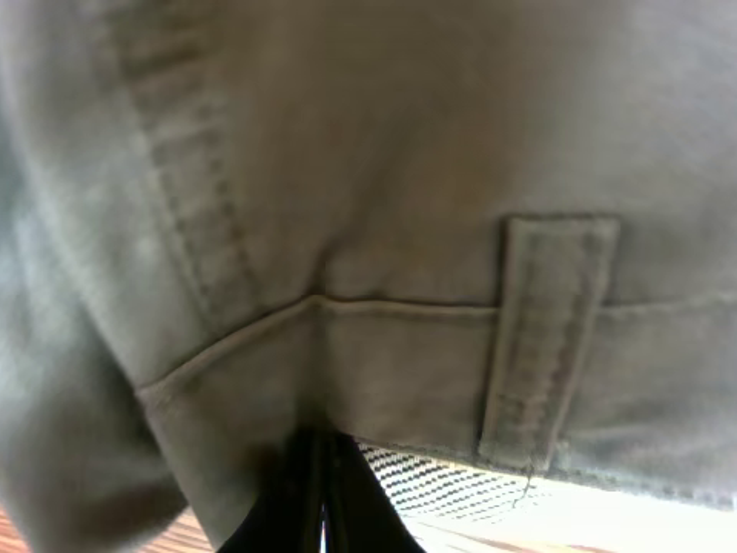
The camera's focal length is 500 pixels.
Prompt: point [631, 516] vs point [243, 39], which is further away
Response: point [631, 516]

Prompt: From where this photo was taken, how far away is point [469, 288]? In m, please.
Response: about 0.09 metres

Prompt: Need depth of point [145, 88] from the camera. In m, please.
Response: about 0.08 metres

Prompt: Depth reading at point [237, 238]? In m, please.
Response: about 0.09 metres

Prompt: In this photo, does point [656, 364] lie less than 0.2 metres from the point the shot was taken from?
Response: yep

